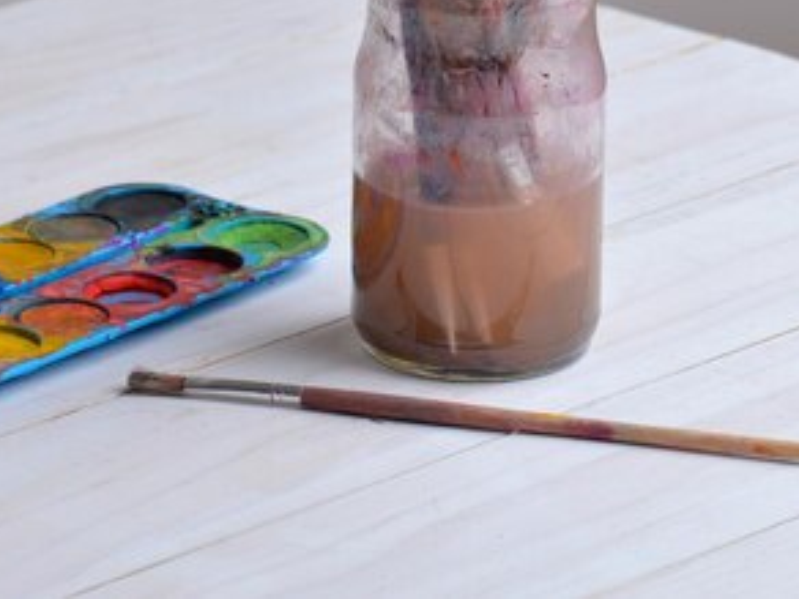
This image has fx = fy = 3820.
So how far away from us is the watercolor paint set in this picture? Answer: 109.3 cm.
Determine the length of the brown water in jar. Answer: 6.6 cm.
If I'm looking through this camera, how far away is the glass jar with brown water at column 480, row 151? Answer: 101.7 cm.
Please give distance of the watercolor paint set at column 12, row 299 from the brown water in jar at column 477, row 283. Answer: 14.4 cm.
